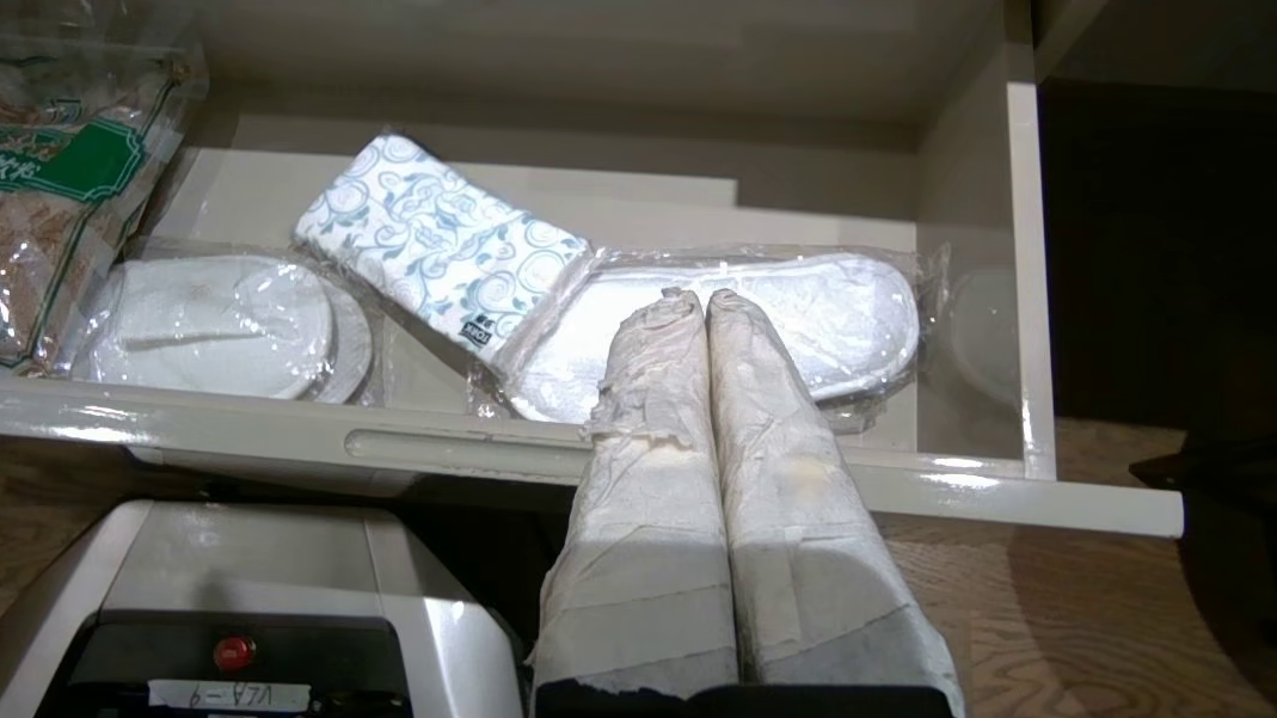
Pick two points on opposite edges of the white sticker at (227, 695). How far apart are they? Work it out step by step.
Real size ≈ 12.6 cm
Edge pixels: (149, 693), (308, 699)
Apparent size = sqrt((308 - 149)^2 + (699 - 693)^2) = 159 px
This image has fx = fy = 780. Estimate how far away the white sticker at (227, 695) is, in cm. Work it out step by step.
Distance = focal length * real size / apparent size = 780 * 12.6 / 159 = 61.8 cm
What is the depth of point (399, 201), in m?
0.511
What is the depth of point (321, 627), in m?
0.613
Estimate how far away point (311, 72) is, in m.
0.557
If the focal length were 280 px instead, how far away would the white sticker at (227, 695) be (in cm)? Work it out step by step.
Distance = focal length * real size / apparent size = 280 * 12.6 / 159 = 22.2 cm
